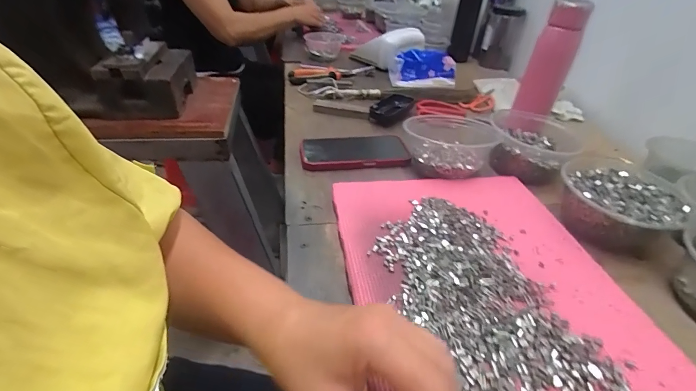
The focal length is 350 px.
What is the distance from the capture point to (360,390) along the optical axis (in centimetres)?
18.9

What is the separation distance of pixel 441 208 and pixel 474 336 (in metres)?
0.164

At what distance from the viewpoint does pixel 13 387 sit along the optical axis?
0.518 feet

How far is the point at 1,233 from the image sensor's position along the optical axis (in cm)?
16.8

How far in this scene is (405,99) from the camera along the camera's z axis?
2.321 feet

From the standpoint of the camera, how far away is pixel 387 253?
363 millimetres

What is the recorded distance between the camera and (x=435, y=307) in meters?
0.311

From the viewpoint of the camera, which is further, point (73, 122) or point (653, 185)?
point (653, 185)

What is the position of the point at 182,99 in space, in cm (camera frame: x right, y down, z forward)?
(-33.9, -19.7, 70.9)

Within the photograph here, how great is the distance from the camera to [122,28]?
64.1 cm

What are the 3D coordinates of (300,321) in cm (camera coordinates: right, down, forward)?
(-3.0, 7.9, 21.6)

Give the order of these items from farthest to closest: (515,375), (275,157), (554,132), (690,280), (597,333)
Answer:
1. (275,157)
2. (554,132)
3. (690,280)
4. (597,333)
5. (515,375)

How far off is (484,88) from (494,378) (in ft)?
2.279

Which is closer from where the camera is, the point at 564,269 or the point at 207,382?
the point at 564,269

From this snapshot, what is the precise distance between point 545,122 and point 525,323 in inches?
15.76

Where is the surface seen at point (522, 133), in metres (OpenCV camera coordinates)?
(0.288, -0.103, 0.574)

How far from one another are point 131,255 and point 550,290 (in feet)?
1.185

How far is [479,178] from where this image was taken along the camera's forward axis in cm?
49.6

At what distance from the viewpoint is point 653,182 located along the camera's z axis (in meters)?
0.440

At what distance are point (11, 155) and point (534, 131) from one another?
649 mm

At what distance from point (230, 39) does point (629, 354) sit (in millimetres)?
1038

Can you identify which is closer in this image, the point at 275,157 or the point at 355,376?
the point at 355,376

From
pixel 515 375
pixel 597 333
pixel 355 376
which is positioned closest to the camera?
pixel 355 376
